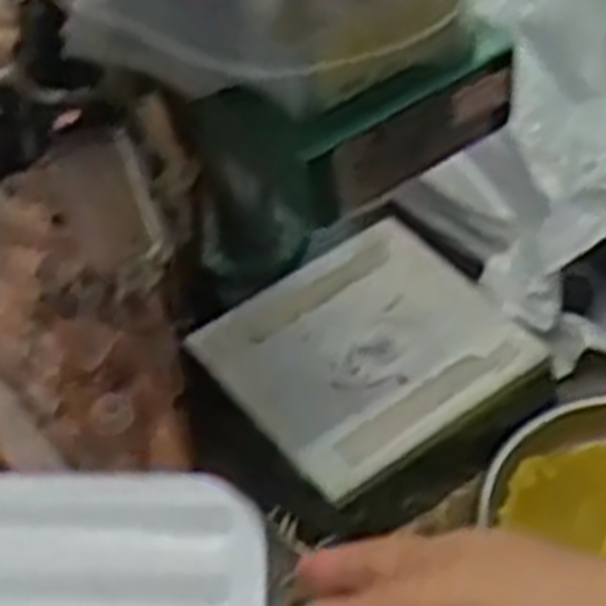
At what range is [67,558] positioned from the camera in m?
0.466

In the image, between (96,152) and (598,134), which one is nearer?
(96,152)

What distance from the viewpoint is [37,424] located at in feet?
1.825

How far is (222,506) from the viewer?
47.3cm

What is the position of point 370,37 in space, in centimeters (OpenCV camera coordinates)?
(2.3, -8.8, 42.1)

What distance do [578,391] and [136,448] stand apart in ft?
0.678

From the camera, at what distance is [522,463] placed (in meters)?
0.557

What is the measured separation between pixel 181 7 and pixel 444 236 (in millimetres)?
284

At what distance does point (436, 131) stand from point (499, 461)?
17.8 centimetres

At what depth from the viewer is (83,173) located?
486 millimetres

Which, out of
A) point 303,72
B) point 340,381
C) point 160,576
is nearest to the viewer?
point 303,72

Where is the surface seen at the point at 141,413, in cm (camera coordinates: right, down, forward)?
(-7.3, 5.1, 57.4)

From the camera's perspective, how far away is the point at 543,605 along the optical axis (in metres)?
0.385

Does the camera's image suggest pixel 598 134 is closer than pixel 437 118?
No

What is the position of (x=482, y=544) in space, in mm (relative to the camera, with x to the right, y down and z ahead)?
(58, 78, 398)

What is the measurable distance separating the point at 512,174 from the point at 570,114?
42 millimetres

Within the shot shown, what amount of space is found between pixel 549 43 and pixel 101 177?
0.244 meters

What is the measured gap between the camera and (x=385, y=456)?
0.521 metres

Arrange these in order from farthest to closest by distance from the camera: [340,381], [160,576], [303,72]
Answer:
1. [340,381]
2. [160,576]
3. [303,72]

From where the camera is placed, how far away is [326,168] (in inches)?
16.38

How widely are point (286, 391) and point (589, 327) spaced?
150 millimetres

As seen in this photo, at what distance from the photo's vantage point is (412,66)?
0.423 meters
